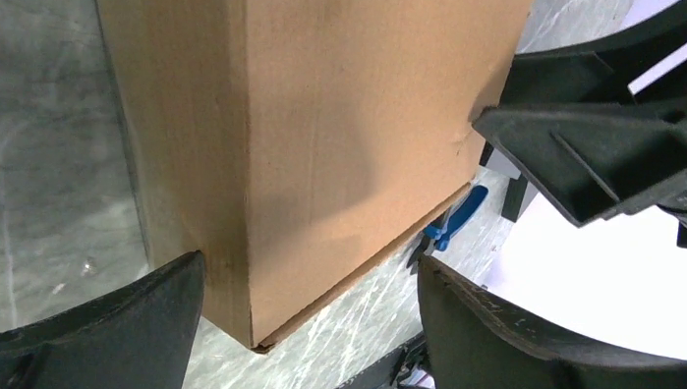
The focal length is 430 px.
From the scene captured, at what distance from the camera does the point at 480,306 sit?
0.10m

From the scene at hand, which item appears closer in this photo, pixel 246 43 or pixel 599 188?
pixel 246 43

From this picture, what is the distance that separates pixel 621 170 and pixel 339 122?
6.28 inches

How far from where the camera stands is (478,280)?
80.6 centimetres

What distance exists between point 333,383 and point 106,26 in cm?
40.8

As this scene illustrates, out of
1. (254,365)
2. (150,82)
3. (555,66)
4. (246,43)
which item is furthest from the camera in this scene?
(254,365)

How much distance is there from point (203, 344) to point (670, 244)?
0.81 meters

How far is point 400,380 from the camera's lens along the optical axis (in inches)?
25.08

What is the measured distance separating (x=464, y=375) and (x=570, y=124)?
15.3 centimetres

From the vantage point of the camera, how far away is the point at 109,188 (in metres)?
0.15

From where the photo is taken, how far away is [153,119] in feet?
0.42

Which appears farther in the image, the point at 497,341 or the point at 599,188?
the point at 599,188

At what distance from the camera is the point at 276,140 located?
0.364 ft

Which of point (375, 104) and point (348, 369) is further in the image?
point (348, 369)

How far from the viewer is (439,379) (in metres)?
0.12

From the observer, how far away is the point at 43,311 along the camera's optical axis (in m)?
0.15

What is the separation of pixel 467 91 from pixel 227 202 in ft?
0.42

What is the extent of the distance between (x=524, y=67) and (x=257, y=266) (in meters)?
0.19

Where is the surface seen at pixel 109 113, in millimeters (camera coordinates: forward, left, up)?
(141, 79, 27)

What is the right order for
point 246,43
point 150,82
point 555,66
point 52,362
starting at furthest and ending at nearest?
point 555,66
point 150,82
point 246,43
point 52,362

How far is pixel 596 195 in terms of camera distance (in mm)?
221

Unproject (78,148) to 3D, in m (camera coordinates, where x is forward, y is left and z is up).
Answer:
(0.137, 0.088, 0.015)

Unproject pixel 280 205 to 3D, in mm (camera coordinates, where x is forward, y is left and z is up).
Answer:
(125, 19, -3)
